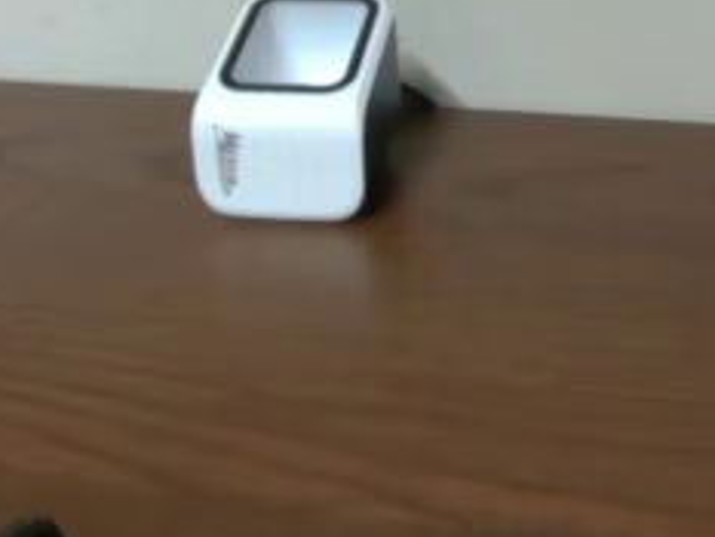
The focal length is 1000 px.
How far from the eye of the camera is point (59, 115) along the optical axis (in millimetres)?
665

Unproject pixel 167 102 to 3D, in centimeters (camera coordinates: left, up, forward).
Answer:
(11.7, 10.6, 67.0)

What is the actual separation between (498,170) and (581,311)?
0.14m

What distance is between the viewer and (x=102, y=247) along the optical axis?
0.51 metres

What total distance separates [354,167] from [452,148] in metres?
0.10

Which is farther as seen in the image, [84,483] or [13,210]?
[13,210]

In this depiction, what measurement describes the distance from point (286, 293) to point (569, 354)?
133 millimetres

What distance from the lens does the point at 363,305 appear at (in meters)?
0.44

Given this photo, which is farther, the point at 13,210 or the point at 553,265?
the point at 13,210

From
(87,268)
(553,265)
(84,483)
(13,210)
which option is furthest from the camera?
(13,210)

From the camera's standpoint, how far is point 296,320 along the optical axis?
0.44 metres

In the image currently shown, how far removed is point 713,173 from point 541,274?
0.14 m

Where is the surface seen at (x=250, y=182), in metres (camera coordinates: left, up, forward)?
(0.049, 0.042, 0.506)

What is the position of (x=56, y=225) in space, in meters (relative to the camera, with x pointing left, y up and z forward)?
(0.146, 0.022, 0.537)

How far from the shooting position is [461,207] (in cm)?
50.5

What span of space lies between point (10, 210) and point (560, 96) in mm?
306

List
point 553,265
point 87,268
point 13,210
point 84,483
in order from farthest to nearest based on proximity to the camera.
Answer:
point 13,210 > point 87,268 > point 553,265 > point 84,483

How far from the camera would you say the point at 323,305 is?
445 millimetres

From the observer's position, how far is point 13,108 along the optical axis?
2.242 feet

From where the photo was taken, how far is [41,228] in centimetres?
53.6

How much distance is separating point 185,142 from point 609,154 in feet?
0.81

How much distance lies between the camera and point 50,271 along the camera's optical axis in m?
0.50

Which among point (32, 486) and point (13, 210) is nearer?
point (32, 486)
